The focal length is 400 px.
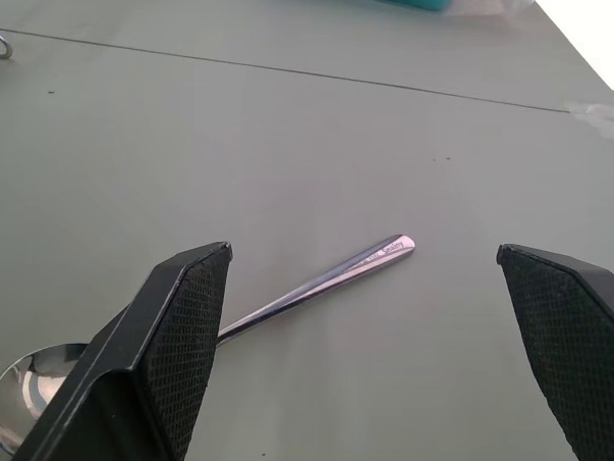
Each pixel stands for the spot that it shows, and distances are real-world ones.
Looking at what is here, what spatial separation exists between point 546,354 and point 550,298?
12mm

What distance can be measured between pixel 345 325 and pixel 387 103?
0.633ft

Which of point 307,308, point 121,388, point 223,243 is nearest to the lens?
point 121,388

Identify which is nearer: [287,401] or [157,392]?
[157,392]

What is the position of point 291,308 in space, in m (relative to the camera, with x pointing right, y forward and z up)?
(-0.006, 0.159, -0.031)

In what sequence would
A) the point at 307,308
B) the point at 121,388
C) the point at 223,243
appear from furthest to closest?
the point at 307,308
the point at 223,243
the point at 121,388

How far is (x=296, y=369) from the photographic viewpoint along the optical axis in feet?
0.47

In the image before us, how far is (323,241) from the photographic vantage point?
7.38 inches

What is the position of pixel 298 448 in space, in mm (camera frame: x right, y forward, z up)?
(-3, 124, -68)

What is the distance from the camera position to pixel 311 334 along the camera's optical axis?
0.15 meters

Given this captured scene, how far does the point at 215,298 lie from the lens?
8.9 cm

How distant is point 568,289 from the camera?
74 millimetres

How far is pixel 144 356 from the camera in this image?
58 mm

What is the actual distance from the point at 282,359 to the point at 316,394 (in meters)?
0.02

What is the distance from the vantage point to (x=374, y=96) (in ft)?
0.97

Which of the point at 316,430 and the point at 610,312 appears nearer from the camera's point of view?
the point at 610,312

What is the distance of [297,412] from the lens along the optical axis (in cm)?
13.2

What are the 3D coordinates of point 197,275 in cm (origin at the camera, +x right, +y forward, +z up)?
(-2.2, 7.9, -0.9)

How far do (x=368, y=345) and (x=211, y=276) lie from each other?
0.09 m

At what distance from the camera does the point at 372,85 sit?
1.015 feet

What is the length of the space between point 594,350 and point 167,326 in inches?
2.80

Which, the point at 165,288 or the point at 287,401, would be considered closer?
the point at 165,288
